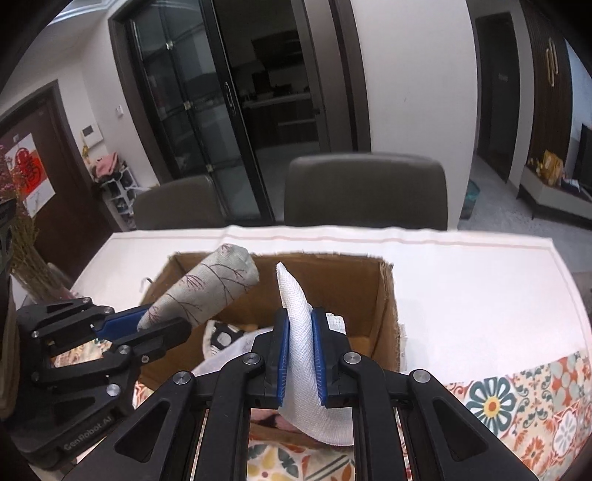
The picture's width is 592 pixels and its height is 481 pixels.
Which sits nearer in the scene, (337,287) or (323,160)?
(337,287)

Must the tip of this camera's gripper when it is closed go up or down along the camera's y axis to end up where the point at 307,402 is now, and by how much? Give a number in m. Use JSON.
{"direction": "down", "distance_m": 0.034}

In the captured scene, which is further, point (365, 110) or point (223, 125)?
point (223, 125)

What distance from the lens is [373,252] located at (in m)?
0.391

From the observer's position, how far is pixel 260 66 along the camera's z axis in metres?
2.458

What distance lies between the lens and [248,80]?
266.1cm

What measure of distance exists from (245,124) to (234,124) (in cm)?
6.7

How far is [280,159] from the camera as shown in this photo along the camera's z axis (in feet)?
9.149

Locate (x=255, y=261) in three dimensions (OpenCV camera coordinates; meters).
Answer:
(-0.042, 0.006, 0.214)

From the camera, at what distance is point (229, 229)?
516 millimetres

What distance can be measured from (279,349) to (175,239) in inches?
22.48

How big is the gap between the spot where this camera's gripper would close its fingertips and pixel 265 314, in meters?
0.159

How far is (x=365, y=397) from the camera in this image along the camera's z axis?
0.060 meters

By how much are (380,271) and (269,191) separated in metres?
2.128

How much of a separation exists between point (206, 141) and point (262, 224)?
2.478 ft

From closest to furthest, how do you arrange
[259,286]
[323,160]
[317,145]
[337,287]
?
[337,287] → [259,286] → [323,160] → [317,145]

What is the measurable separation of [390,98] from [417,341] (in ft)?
3.499

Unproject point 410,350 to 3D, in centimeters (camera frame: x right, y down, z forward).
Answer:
(14.5, 12.5, 25.4)

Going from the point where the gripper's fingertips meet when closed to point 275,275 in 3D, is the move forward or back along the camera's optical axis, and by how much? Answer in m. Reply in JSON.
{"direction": "forward", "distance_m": 0.093}

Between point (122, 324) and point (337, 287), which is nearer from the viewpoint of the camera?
point (122, 324)

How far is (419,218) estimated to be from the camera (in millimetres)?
441

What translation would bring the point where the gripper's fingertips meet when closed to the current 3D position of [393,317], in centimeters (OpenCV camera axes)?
(6.3, 0.6, 1.2)

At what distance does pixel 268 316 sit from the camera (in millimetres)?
280

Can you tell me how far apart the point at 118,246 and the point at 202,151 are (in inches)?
41.09

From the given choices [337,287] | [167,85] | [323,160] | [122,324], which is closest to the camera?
[122,324]

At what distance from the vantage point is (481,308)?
26.2 centimetres

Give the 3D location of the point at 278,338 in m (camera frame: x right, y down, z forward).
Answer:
(-0.009, 0.036, 0.093)
